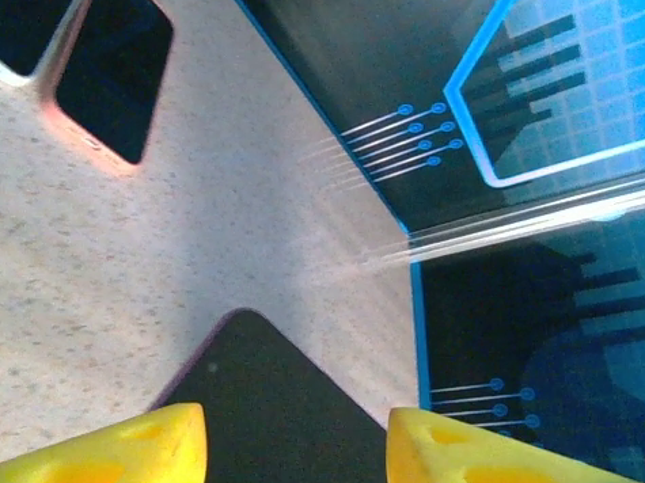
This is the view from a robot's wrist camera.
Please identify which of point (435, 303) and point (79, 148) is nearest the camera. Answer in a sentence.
Point (79, 148) is closest.

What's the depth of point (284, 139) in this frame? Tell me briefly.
55.8 centimetres or so.

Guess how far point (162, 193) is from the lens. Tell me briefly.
36.3 centimetres from the camera.

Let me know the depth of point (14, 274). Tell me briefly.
Depth: 24.9 centimetres.

